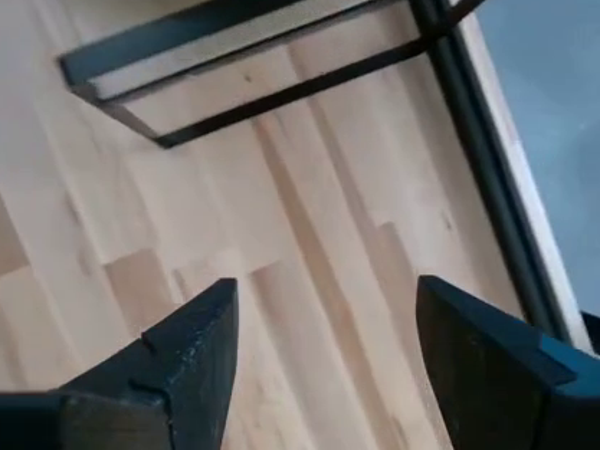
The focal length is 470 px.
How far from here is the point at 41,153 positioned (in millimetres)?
315

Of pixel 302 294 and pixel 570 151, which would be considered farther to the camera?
pixel 570 151

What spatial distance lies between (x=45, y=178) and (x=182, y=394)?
306mm

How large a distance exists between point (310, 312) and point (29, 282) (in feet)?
0.651

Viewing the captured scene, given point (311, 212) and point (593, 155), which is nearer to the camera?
point (311, 212)

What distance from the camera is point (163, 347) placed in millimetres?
69

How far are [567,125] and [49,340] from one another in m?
1.331

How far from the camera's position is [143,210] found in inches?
12.80

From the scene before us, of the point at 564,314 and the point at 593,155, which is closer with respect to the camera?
the point at 564,314

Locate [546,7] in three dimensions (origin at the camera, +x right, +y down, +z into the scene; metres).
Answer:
(0.649, -0.575, 1.232)

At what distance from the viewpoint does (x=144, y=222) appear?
1.069 feet

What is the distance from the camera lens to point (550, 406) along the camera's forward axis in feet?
0.203

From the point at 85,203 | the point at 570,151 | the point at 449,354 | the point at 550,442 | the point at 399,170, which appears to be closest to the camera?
the point at 550,442

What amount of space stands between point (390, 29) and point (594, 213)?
1188 millimetres

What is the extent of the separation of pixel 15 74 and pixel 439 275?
1.095 ft

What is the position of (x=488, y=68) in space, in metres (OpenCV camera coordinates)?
(0.137, -0.115, 0.342)

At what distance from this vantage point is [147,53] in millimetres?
149

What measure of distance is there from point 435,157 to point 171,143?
0.628ft

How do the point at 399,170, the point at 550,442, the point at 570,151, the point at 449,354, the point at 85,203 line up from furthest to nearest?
1. the point at 570,151
2. the point at 399,170
3. the point at 85,203
4. the point at 449,354
5. the point at 550,442

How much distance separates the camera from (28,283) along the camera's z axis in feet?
1.044

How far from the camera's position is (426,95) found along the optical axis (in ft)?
1.131

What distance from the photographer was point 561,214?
1259mm

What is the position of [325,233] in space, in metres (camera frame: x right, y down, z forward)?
(0.019, 0.006, 0.341)
